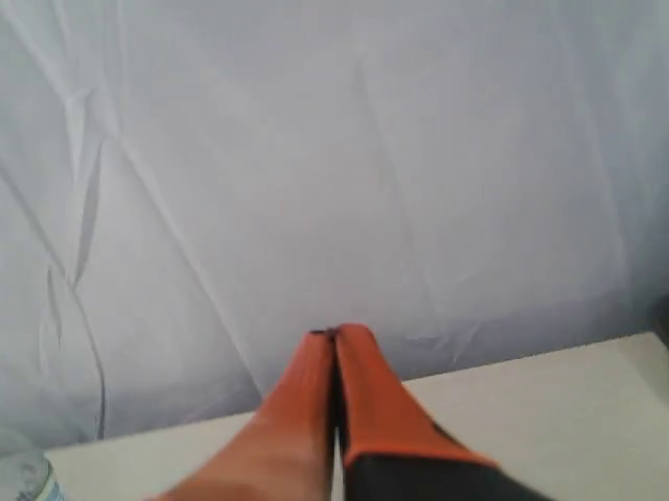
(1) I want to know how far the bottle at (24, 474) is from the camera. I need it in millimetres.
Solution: 419 millimeters
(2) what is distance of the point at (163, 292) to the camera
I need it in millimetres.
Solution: 586 millimeters
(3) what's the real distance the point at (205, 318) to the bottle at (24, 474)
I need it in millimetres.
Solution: 231 millimeters
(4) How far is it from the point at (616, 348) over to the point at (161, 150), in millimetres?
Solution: 514 millimeters
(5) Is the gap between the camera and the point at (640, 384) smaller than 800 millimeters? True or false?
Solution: true
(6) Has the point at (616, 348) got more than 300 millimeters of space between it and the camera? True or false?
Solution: true
